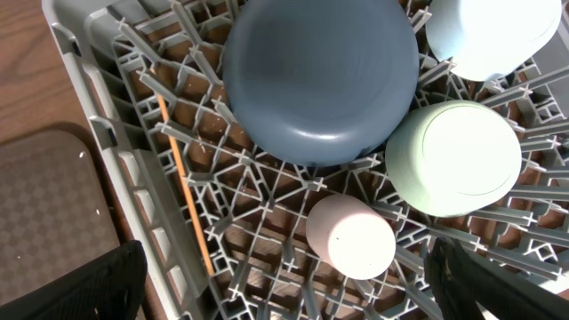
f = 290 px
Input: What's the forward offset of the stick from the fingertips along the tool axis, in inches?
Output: ~8.7 in
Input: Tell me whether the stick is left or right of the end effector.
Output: Left
